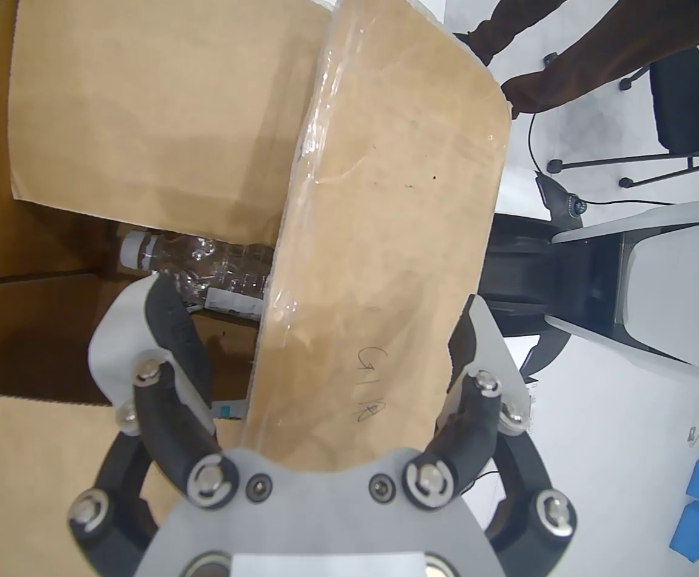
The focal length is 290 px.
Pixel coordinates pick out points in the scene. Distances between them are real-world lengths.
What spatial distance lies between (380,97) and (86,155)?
133 mm

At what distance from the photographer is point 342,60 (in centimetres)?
11.6

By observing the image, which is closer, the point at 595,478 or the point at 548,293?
the point at 548,293

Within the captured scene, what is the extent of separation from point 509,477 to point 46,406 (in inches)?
6.12

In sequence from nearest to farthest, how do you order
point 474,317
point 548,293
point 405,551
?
1. point 405,551
2. point 474,317
3. point 548,293

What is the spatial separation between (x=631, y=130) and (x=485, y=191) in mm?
2012

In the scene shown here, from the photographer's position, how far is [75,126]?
0.106 metres

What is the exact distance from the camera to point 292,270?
0.400 ft

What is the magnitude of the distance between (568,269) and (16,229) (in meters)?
0.867

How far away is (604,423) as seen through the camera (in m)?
1.556

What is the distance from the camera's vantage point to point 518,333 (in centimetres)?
78.1

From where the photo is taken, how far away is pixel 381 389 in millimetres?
149

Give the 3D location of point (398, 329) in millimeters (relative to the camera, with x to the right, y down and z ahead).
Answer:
(24, 21, 148)

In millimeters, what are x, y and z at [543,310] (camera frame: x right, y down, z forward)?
(479, 54, 743)

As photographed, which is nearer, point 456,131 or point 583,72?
point 456,131

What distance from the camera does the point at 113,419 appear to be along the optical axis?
10.2 cm

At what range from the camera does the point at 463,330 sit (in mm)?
112

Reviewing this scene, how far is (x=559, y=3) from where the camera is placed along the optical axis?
0.737 metres

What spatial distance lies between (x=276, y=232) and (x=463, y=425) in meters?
0.126

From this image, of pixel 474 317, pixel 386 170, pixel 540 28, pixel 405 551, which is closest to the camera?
pixel 405 551

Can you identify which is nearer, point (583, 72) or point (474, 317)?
point (474, 317)

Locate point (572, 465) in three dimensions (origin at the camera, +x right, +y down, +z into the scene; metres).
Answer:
(1.150, 0.912, 1.507)

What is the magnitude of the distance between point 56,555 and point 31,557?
1.0 centimetres
